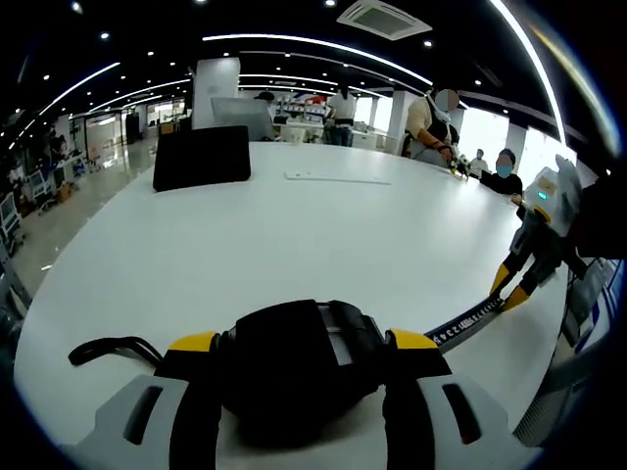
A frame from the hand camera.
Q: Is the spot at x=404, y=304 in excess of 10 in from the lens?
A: no
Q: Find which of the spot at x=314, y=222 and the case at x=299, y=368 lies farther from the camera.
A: the spot at x=314, y=222
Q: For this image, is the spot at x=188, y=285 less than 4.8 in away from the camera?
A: no
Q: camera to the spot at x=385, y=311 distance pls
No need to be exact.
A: roughly 7 in
